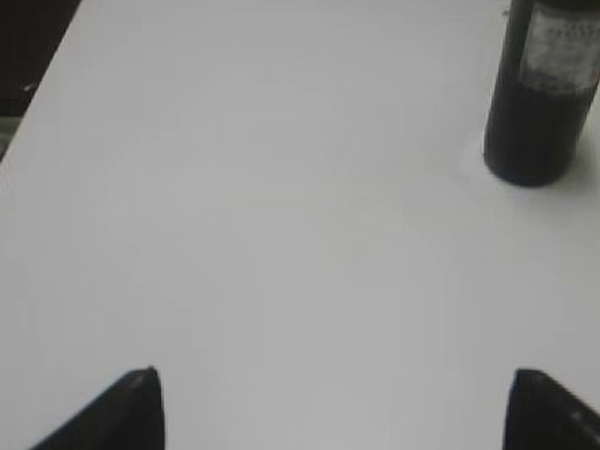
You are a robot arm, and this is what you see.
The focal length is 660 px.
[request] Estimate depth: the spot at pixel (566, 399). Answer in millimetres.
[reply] About 102 millimetres.
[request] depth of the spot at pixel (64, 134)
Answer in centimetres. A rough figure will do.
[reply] About 49 centimetres.
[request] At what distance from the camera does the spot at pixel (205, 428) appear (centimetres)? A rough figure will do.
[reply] About 34 centimetres.
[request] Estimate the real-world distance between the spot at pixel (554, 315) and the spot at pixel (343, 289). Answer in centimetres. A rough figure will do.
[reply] About 12 centimetres.
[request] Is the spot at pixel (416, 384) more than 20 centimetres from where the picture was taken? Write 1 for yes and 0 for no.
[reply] 1
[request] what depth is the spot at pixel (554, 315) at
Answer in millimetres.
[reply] About 372 millimetres.
